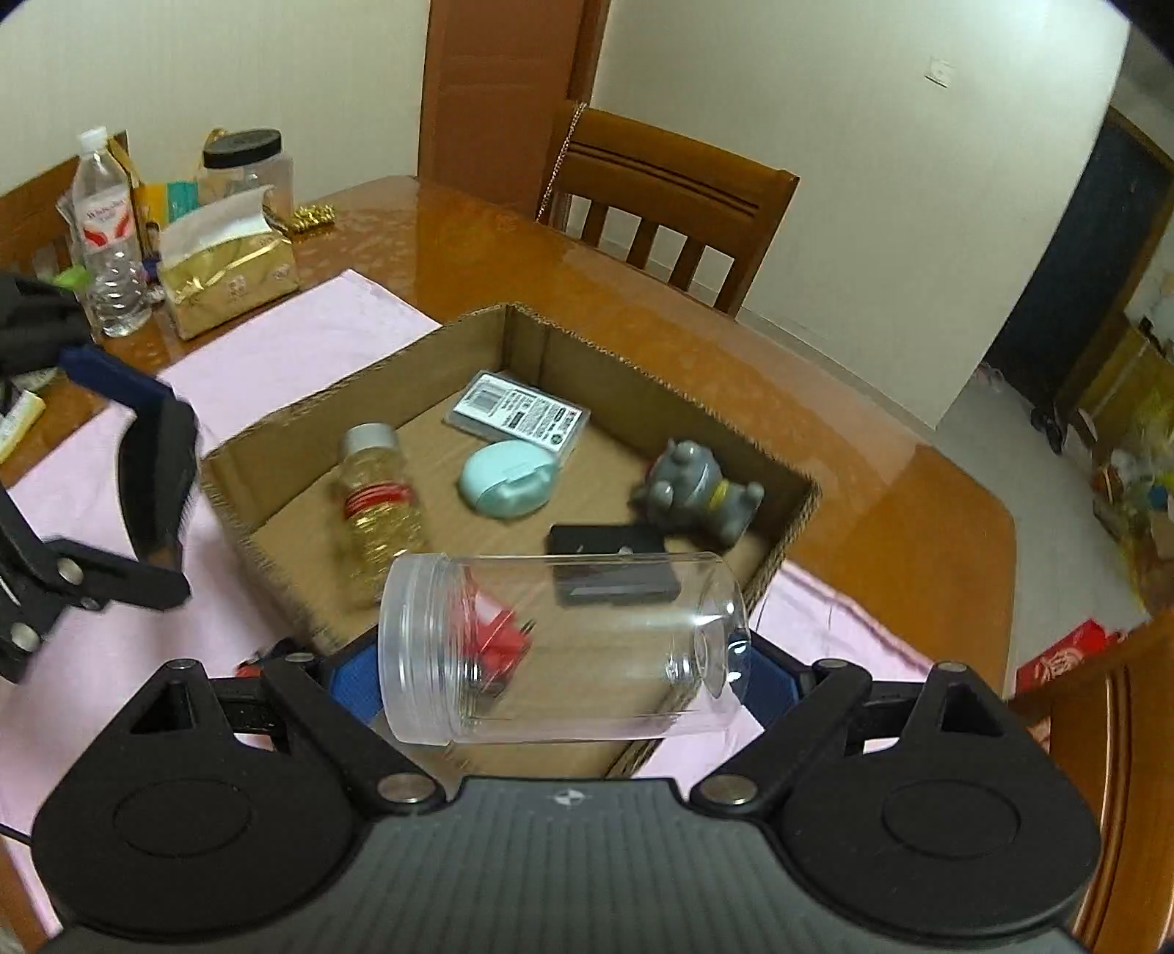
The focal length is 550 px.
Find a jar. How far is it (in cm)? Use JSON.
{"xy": [491, 647], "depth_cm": 10.8}
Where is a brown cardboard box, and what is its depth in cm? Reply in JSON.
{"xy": [266, 481], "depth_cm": 28.3}
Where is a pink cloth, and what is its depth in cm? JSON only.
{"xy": [328, 332], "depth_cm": 43.4}
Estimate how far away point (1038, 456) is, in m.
2.020
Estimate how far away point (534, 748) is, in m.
0.244
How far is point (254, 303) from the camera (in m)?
0.440
